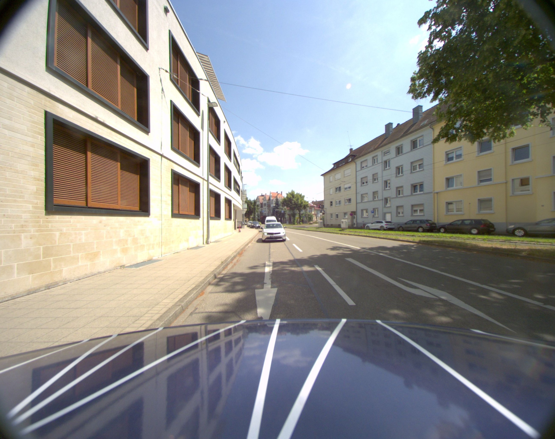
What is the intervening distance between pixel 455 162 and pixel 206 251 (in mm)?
28359

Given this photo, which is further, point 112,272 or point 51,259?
point 112,272

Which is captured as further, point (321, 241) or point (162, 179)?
point (321, 241)

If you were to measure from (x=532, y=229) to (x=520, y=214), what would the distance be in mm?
5720

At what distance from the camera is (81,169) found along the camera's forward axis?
194 inches

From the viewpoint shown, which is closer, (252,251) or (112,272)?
(112,272)

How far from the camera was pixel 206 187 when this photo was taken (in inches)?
470

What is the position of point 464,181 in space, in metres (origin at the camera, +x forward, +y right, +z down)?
(21.62, 20.63, -4.50)

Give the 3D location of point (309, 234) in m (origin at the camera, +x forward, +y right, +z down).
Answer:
(21.27, 3.39, 1.37)

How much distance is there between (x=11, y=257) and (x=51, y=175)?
1868 mm

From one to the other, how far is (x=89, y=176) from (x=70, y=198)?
743mm

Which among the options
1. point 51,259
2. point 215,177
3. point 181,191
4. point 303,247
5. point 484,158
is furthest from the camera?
point 484,158

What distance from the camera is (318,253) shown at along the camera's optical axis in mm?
9094

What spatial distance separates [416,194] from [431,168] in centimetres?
360

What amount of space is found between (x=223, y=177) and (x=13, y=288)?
14288mm

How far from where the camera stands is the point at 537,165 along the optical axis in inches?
656

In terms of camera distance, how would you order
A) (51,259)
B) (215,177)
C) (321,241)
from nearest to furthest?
(51,259), (321,241), (215,177)

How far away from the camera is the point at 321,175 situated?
50.9 m

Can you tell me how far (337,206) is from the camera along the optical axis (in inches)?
1770

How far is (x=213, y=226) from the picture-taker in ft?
45.8

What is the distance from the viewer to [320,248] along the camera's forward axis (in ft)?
35.6

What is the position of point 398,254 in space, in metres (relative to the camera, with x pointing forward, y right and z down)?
(8.36, 5.14, 1.40)

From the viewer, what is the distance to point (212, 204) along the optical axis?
14.3 meters
